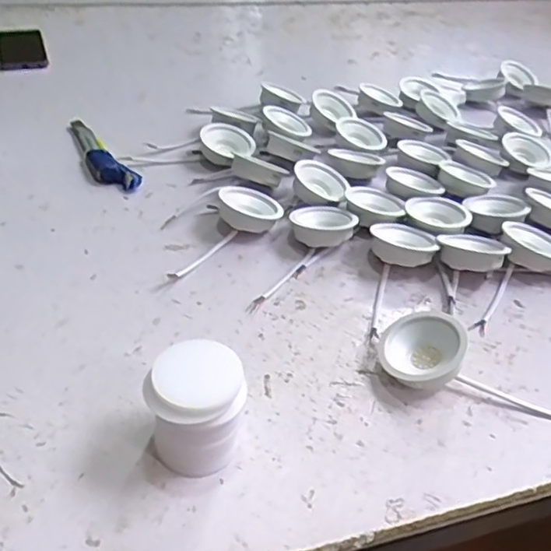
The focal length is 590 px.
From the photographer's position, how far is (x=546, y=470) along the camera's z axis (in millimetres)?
435

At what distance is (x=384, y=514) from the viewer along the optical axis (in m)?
0.399

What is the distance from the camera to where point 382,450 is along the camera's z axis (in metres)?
0.440

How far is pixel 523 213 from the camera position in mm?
664

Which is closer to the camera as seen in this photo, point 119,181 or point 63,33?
point 119,181

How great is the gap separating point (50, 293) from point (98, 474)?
0.680 feet

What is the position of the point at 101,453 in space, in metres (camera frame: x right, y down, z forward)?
(-0.125, 0.128, 0.422)

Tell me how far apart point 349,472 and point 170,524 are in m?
0.130

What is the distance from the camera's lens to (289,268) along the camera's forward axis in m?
0.608

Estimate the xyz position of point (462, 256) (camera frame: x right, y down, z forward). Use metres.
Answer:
(0.185, -0.019, 0.582)

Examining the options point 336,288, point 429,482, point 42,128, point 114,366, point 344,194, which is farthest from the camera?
point 42,128

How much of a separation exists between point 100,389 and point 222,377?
0.126m

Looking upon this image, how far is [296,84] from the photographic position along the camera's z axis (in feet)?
3.395

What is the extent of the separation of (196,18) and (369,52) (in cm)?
37.8

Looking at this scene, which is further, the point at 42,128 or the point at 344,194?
the point at 42,128

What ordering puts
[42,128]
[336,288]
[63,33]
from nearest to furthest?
[336,288] → [42,128] → [63,33]

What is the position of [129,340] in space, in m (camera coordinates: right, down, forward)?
(-0.127, 0.056, 0.510)

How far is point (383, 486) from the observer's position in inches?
16.32

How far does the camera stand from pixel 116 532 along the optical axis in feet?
1.237

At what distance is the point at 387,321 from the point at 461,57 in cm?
85.7

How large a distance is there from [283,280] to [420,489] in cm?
24.8

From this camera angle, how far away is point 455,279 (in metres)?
0.596
